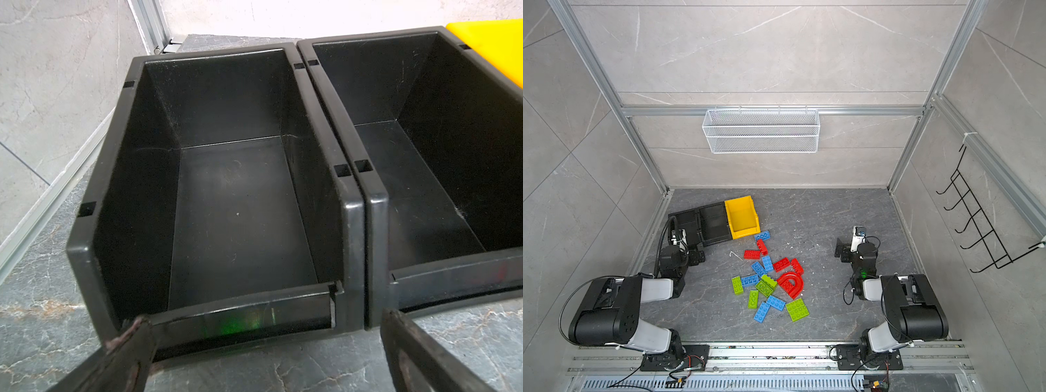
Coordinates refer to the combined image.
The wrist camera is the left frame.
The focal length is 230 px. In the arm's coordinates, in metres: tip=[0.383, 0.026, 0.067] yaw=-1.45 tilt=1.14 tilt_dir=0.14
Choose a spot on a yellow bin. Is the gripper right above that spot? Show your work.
Yellow bin: pixel (515, 44)
Where the gripper would land: (270, 344)
Offset right in the image ≈ 0.214 m
Offset up in the image ≈ 0.199 m
Image right, in the arm's axes = (cos(yaw), sin(yaw)) = (cos(-1.45), sin(-1.45)) = (0.121, -0.993)
Image up, in the arm's axes = (-sin(yaw), cos(yaw)) = (0.993, 0.121)
Move = offset right × image right + offset up × image up = 0.214 × (0.121, -0.993) + 0.199 × (0.993, 0.121) = (0.224, -0.188) m
Target = tip + move = (0.383, 0.026) + (0.224, -0.188) = (0.607, -0.162) m
Length of the move = √(0.224² + (-0.188)²) = 0.292 m
Lined up (within 0.02 m)? 0.292 ≥ 0.02, so no
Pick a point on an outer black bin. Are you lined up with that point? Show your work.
Outer black bin: pixel (105, 145)
Where the gripper would land: (270, 344)
Offset right in the image ≈ -0.083 m
Offset up in the image ≈ 0.079 m
Image right, in the arm's axes = (cos(yaw), sin(yaw)) = (cos(-1.45), sin(-1.45)) = (0.121, -0.993)
Image up, in the arm's axes = (-sin(yaw), cos(yaw)) = (0.993, 0.121)
Move = offset right × image right + offset up × image up = -0.083 × (0.121, -0.993) + 0.079 × (0.993, 0.121) = (0.068, 0.092) m
Target = tip + move = (0.383, 0.026) + (0.068, 0.092) = (0.451, 0.118) m
Length of the move = √(0.068² + 0.092²) = 0.114 m
Lined up (within 0.02 m)? 0.114 ≥ 0.02, so no
